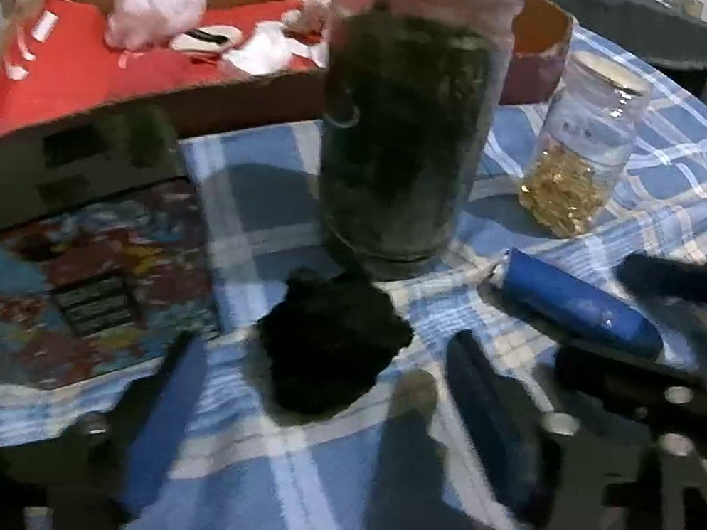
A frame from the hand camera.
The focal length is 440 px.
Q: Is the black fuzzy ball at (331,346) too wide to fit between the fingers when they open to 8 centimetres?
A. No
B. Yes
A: A.
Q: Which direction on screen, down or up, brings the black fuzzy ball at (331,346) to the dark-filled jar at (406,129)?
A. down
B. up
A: B.
